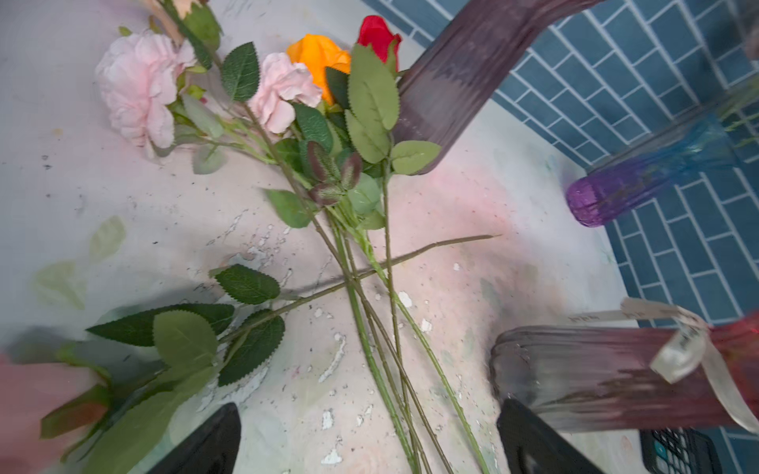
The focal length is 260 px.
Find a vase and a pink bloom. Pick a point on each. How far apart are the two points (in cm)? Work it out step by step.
Vase: pixel (623, 185), depth: about 52.2 cm
Pink bloom: pixel (286, 83), depth: about 22.3 cm
Offset in the image plane: about 57.0 cm
Depth offset = 52.2 - 22.3 = 29.9 cm
Total distance = sqrt(offset in the image plane^2 + depth offset^2) = sqrt(57.0^2 + 29.9^2) = 64.4 cm
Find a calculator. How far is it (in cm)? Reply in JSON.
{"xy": [678, 451], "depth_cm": 43.6}
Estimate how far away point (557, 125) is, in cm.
64.9
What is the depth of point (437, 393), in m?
0.27
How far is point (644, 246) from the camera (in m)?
0.65
